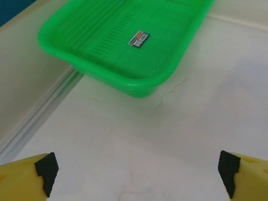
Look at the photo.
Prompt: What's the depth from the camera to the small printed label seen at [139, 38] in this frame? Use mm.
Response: Looks like 407 millimeters.

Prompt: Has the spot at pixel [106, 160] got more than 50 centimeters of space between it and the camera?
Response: No.

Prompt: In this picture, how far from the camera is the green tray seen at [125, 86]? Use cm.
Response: 23.8 centimeters, roughly.

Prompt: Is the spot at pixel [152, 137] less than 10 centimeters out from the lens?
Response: No.

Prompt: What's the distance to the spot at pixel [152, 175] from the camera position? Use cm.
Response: 25.9 centimeters, roughly.

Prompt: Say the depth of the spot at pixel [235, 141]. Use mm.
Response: Maybe 277 millimeters.

